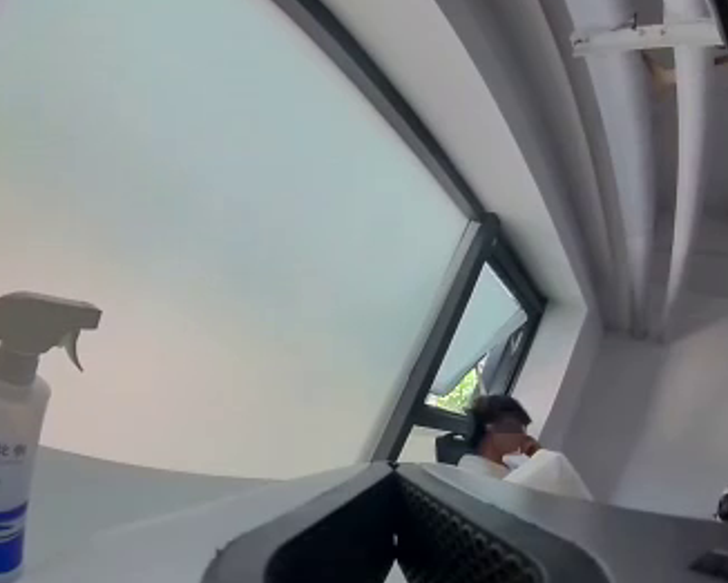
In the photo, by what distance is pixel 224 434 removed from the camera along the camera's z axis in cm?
86.6

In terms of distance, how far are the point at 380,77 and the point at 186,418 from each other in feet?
3.494

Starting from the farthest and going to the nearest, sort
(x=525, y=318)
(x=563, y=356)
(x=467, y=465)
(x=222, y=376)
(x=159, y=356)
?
(x=525, y=318) → (x=563, y=356) → (x=467, y=465) → (x=222, y=376) → (x=159, y=356)

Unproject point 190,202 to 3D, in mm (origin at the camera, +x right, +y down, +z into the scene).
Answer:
(-391, -201, 715)

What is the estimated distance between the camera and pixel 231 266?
0.804 metres

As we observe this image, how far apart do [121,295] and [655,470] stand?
3000 mm

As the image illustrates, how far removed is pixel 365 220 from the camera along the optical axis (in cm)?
104.1

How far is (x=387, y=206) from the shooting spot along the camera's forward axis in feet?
3.553

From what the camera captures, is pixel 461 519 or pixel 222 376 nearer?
pixel 461 519

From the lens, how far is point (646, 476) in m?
1.699

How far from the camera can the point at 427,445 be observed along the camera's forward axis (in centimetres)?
140.1

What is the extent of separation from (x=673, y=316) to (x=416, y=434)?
6.030 feet

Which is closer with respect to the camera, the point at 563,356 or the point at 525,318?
the point at 563,356

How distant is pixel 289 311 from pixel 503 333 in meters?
1.463

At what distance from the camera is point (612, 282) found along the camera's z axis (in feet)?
5.509

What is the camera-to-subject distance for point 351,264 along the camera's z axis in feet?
3.409

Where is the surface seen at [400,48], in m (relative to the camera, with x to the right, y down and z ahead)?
(0.083, -0.625, 0.753)

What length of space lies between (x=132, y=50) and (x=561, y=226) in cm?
146.1

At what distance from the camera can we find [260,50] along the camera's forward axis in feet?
2.374

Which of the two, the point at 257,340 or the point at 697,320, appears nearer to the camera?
the point at 257,340

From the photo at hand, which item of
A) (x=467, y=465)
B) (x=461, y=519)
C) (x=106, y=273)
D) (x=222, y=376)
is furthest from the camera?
(x=467, y=465)

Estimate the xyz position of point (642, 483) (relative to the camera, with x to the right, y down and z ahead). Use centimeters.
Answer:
(191.6, 135.2, 170.0)

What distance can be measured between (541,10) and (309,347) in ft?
3.731
